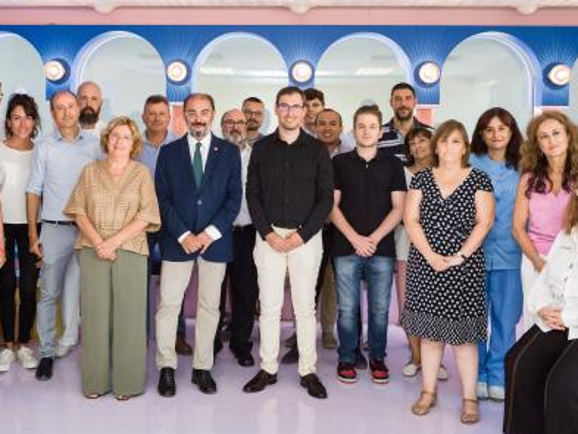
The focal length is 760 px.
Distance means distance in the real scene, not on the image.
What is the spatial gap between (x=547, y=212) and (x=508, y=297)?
669 millimetres

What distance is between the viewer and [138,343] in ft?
15.2

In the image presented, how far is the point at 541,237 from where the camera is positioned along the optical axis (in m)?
4.30

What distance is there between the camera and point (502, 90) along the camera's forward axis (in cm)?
1581

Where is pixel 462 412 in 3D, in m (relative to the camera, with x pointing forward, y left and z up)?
(4.49, -1.00, -1.13)

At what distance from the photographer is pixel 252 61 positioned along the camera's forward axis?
1586cm

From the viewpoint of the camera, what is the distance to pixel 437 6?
844 centimetres

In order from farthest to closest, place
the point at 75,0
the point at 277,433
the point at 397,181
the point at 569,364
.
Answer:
1. the point at 75,0
2. the point at 397,181
3. the point at 277,433
4. the point at 569,364

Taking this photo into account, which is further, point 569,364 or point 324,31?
point 324,31

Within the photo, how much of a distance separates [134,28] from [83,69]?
0.83 m

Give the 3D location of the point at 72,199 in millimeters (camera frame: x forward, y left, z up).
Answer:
(4629, 1338, 109)

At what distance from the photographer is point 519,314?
4.74 m

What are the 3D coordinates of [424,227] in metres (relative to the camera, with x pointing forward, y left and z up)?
(4.46, -0.78, -0.06)

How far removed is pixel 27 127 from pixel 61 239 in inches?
32.8

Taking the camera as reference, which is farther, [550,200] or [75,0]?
[75,0]

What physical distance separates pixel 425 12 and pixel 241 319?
4.70 m

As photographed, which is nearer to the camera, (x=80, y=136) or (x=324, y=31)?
(x=80, y=136)

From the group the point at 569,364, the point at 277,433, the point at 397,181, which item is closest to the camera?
the point at 569,364

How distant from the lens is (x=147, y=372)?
17.1 ft

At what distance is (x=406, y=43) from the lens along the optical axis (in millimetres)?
8634

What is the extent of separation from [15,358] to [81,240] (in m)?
1.37

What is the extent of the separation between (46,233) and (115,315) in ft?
2.80

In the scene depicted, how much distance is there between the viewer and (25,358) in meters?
5.20
